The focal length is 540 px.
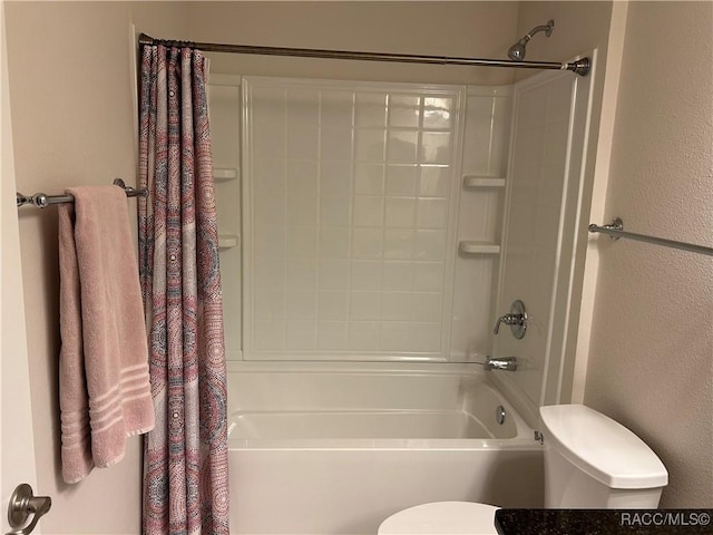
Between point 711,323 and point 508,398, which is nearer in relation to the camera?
point 711,323

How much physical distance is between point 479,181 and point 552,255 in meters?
0.63

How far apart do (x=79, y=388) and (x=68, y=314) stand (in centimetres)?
16

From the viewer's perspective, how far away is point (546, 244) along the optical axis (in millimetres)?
2027

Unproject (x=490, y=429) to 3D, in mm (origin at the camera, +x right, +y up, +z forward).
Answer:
(584, -706, 2363)

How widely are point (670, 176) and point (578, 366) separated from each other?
686mm

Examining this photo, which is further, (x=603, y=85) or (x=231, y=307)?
(x=231, y=307)

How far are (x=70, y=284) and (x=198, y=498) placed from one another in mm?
931

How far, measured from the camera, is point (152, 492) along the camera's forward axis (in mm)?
1672

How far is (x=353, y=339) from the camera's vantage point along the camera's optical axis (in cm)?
265

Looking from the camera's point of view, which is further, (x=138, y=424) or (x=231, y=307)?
(x=231, y=307)

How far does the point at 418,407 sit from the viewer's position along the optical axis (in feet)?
8.57

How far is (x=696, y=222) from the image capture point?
130 cm

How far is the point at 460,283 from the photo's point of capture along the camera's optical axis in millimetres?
2643

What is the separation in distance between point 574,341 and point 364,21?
1.65 metres

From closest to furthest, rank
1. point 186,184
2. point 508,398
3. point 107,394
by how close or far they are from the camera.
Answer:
1. point 107,394
2. point 186,184
3. point 508,398

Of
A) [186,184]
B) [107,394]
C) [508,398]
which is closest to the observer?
[107,394]

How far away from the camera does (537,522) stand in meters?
0.82

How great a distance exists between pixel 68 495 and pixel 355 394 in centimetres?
152

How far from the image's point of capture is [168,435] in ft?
5.47

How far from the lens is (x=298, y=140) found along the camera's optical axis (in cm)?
246

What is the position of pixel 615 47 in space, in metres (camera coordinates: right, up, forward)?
(0.77, 0.66, 1.62)

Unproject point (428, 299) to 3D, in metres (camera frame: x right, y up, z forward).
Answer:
(0.35, -0.15, 2.65)
